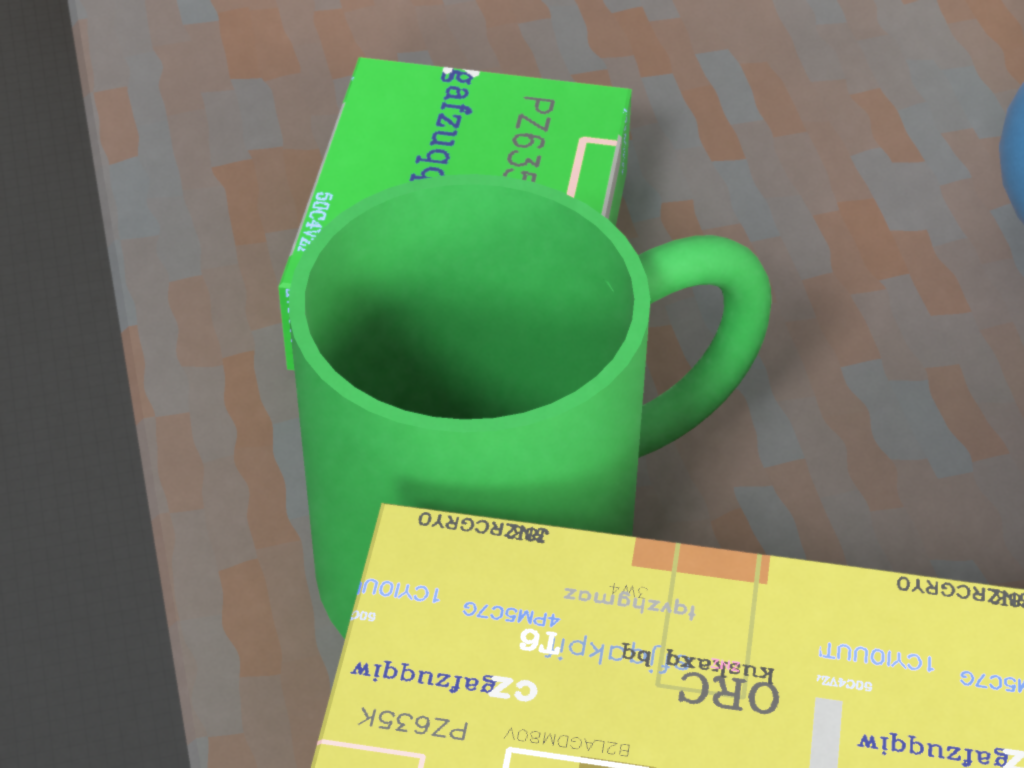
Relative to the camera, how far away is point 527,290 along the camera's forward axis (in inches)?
17.33

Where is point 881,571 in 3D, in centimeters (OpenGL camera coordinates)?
(6.4, -3.2, -36.8)

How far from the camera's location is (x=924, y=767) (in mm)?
342

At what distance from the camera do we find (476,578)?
367 millimetres

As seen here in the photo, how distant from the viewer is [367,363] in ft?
1.463

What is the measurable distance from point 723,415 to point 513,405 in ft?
0.172

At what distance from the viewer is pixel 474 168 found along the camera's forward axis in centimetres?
50.2

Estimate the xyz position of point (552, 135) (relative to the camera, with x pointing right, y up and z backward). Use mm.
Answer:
(10, 59, -510)

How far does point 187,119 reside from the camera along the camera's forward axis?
0.557m

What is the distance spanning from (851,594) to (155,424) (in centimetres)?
18.6

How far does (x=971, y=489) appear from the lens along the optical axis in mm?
474

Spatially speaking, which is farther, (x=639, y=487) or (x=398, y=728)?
(x=639, y=487)

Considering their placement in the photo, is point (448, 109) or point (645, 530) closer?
point (645, 530)

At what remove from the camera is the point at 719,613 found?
0.362 m

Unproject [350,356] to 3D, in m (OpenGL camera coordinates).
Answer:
(-0.033, 0.006, -0.439)

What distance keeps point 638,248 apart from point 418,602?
7.19 inches

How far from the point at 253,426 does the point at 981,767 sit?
203mm

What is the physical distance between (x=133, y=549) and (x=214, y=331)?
3.643ft

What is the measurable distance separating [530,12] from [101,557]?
1.067m

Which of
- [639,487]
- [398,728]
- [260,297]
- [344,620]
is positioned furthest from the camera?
[260,297]

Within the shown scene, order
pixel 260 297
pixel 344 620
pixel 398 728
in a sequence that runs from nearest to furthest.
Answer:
pixel 398 728 < pixel 344 620 < pixel 260 297

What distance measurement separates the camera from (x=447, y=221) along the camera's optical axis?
16.86 inches
